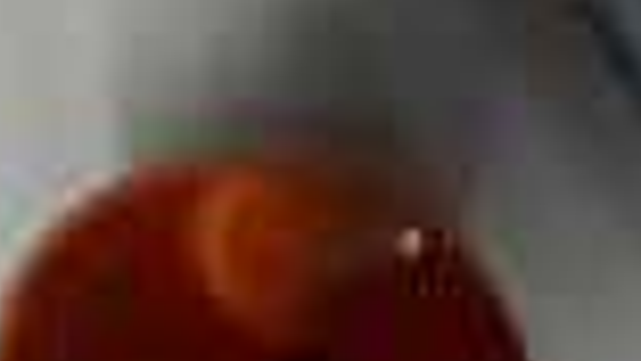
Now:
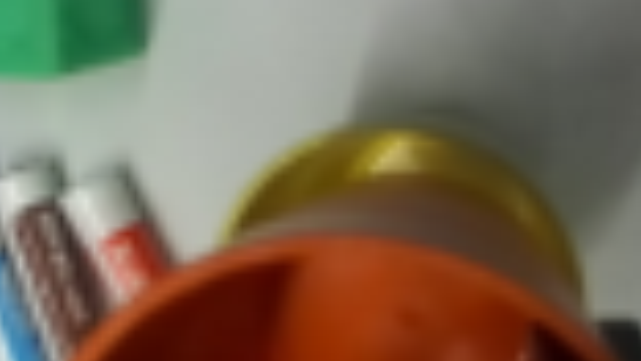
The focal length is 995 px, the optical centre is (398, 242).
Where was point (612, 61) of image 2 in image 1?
out of view
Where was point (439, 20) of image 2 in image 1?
out of view
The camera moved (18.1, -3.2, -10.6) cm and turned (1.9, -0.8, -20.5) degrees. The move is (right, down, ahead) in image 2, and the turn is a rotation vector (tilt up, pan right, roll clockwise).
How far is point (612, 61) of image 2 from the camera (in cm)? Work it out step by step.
Same point in image 1: out of view, so can't triangulate
Estimated depth ≈ 26.5 cm
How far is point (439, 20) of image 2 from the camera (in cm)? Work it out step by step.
Same point in image 1: out of view, so can't triangulate
Estimated depth ≈ 26.9 cm
